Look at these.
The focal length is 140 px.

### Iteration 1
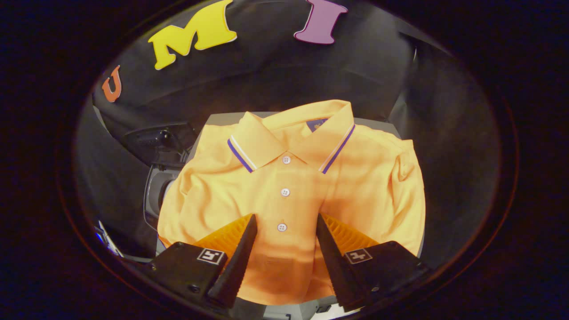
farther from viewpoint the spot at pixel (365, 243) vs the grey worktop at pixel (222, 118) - The grey worktop at pixel (222, 118).

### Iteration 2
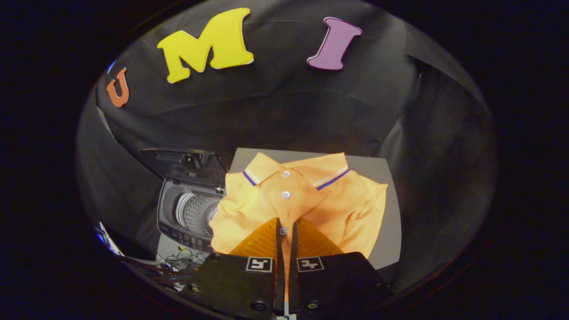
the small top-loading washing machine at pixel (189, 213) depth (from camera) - 481 mm.
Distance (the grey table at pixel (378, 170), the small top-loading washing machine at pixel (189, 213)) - 729 mm.
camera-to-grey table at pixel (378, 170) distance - 305 mm.
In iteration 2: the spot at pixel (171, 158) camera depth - 318 mm.
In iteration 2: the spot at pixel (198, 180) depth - 444 mm.
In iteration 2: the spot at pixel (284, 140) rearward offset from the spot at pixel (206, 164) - 386 mm.
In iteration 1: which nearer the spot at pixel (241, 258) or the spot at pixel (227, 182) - The spot at pixel (241, 258).
